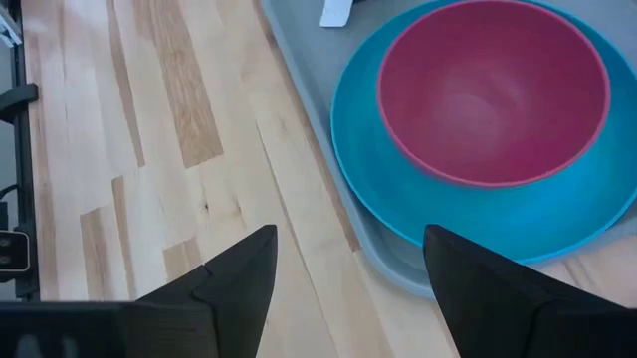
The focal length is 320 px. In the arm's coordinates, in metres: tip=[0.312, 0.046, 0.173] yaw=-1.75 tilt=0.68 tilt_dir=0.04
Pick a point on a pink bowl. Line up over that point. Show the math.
Pink bowl: at (493, 90)
Spot straight below the gripper: (370, 266)
Gap right in the picture ≈ 0.116 m
Gap up in the picture ≈ 0.149 m
Picture right, in the arm's axes = (cos(yaw), sin(yaw)) = (cos(-1.75), sin(-1.75)) = (-0.178, -0.984)
Picture up, in the arm's axes = (-sin(yaw), cos(yaw)) = (0.984, -0.178)
Move = gap right × picture right + gap up × picture up = 0.116 × (-0.178, -0.984) + 0.149 × (0.984, -0.178) = (0.126, -0.141) m
Goal = tip + move = (0.312, 0.046) + (0.126, -0.141) = (0.438, -0.095) m
Length of the move = √(0.126² + (-0.141)²) = 0.189 m
Lined up to begin with (within 0.02 m)? 0.189 ≥ 0.02, so no
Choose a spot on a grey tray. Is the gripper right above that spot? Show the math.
Grey tray: at (318, 119)
Spot straight below the gripper: (370, 266)
Gap right in the picture ≈ -0.042 m
Gap up in the picture ≈ 0.136 m
Picture right, in the arm's axes = (cos(yaw), sin(yaw)) = (cos(-1.75), sin(-1.75)) = (-0.178, -0.984)
Picture up, in the arm's axes = (-sin(yaw), cos(yaw)) = (0.984, -0.178)
Move = gap right × picture right + gap up × picture up = -0.042 × (-0.178, -0.984) + 0.136 × (0.984, -0.178) = (0.141, 0.017) m
Goal = tip + move = (0.312, 0.046) + (0.141, 0.017) = (0.453, 0.063) m
Length of the move = √(0.141² + 0.017²) = 0.142 m
Lined up (within 0.02 m)? 0.142 ≥ 0.02, so no
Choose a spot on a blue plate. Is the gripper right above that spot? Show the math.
Blue plate: at (478, 213)
Spot straight below the gripper: (370, 266)
Gap right in the picture ≈ 0.095 m
Gap up in the picture ≈ 0.043 m
Picture right, in the arm's axes = (cos(yaw), sin(yaw)) = (cos(-1.75), sin(-1.75)) = (-0.178, -0.984)
Picture up, in the arm's axes = (-sin(yaw), cos(yaw)) = (0.984, -0.178)
Move = gap right × picture right + gap up × picture up = 0.095 × (-0.178, -0.984) + 0.043 × (0.984, -0.178) = (0.025, -0.101) m
Goal = tip + move = (0.312, 0.046) + (0.025, -0.101) = (0.337, -0.055) m
Length of the move = √(0.025² + (-0.101)²) = 0.104 m
Lined up (within 0.02 m)? 0.104 ≥ 0.02, so no
